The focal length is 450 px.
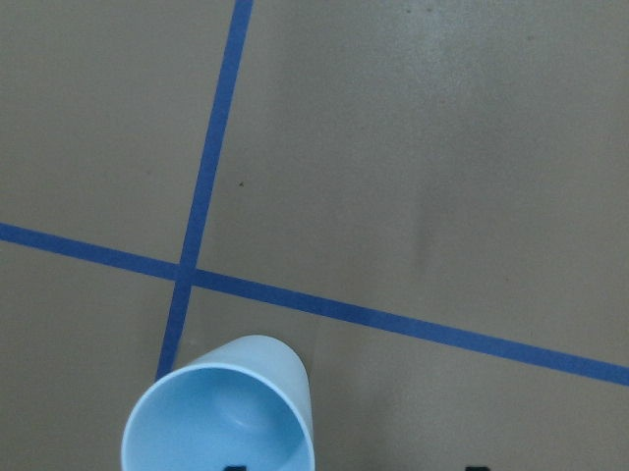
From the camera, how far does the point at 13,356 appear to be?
27.1cm

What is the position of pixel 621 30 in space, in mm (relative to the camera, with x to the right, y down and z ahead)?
(163, -108, 239)

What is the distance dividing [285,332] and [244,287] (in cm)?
3.5

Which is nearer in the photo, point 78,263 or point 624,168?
point 624,168

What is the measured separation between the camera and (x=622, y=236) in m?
0.244

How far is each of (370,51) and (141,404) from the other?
0.207 metres

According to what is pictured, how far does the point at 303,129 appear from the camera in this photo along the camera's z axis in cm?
25.3

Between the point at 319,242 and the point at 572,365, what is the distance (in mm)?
154

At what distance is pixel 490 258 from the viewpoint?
249 mm

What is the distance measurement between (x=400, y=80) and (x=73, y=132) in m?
0.189

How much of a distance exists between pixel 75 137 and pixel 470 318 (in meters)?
0.248

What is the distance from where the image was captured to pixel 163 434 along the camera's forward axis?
206 millimetres

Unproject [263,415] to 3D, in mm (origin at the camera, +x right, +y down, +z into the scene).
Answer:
(-29, 104, 259)

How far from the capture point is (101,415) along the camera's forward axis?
10.58 inches

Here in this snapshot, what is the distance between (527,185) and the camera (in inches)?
9.68

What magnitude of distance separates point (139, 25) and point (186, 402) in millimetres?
209

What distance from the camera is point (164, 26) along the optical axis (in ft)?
0.839

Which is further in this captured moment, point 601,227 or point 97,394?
point 97,394

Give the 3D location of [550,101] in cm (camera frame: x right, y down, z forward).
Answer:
(12.7, -7.1, 24.3)

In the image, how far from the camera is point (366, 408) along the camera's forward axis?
0.258m
